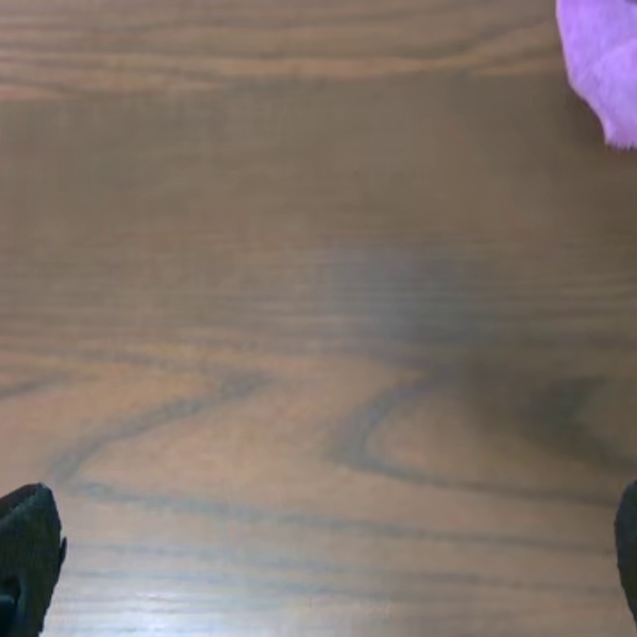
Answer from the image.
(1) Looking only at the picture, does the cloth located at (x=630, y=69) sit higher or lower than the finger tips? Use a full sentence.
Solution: The cloth located at (x=630, y=69) is higher in the picture.
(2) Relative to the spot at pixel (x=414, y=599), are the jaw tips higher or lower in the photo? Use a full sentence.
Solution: In the photo, the jaw tips appear higher than the spot at pixel (x=414, y=599).
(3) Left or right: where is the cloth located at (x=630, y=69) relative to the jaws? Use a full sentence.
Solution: The cloth located at (x=630, y=69) lies to the gripper's right.
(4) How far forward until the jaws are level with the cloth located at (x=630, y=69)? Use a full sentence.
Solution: The cloth located at (x=630, y=69) lies ahead of the gripper tips, along the gripper axis, by 25.9 cm.
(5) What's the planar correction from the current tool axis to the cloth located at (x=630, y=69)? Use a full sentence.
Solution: The sideways and vertical offset from the gripper's axis to the cloth located at (x=630, y=69) is 15.9 cm right and 6.5 cm up.
